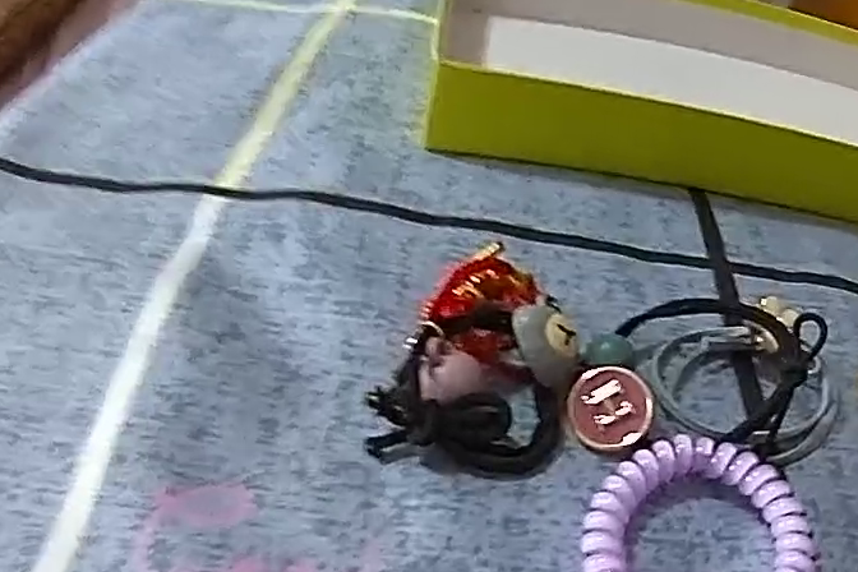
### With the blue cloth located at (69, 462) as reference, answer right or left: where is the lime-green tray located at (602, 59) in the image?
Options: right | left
right

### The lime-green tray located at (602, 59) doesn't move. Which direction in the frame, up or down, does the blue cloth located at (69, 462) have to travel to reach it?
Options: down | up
up

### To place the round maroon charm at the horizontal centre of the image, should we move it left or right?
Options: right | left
left

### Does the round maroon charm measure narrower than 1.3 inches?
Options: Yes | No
Yes

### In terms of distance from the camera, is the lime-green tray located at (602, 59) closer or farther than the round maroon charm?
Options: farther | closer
farther

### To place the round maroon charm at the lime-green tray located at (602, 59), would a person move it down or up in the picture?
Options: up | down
up

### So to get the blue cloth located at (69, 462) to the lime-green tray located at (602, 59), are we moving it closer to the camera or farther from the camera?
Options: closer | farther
farther

